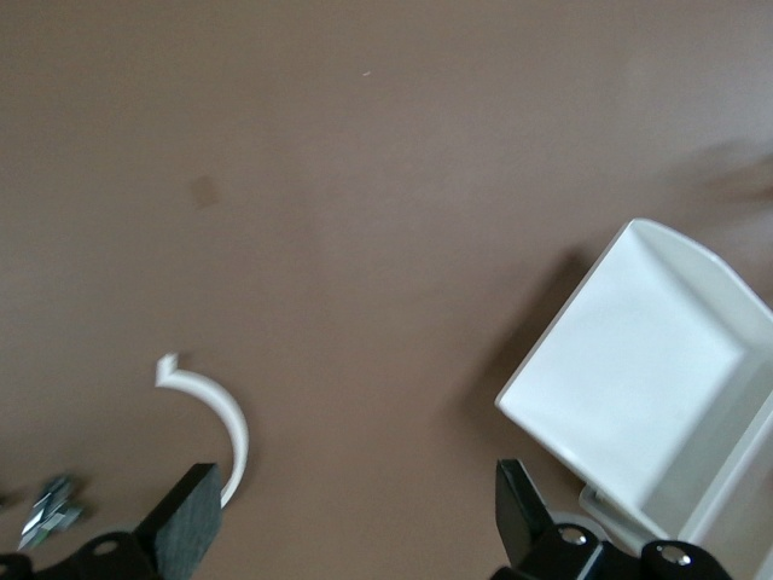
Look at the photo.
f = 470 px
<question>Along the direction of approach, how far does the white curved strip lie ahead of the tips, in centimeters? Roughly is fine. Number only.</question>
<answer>29</answer>
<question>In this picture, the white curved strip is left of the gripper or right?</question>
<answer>left</answer>
